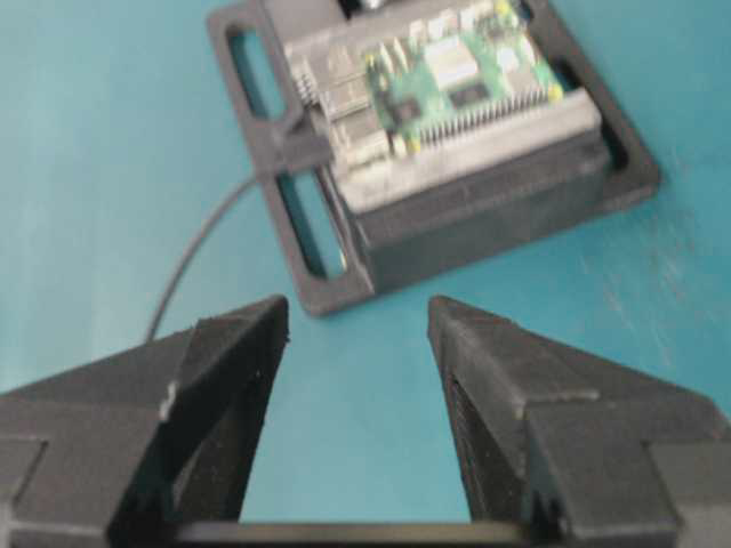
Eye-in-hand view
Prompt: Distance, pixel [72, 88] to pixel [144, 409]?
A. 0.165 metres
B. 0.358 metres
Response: B.

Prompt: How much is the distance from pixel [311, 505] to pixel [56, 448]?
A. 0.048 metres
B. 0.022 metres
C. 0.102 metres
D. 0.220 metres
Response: D.

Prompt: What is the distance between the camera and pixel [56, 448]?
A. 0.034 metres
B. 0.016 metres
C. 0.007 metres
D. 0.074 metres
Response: D.

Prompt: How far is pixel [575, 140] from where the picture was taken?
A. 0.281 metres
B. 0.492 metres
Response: A.

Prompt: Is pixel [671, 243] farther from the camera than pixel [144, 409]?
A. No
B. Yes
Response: B.

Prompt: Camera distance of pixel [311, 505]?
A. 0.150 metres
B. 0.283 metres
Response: B.

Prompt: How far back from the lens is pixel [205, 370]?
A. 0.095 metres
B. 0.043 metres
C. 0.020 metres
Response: A.

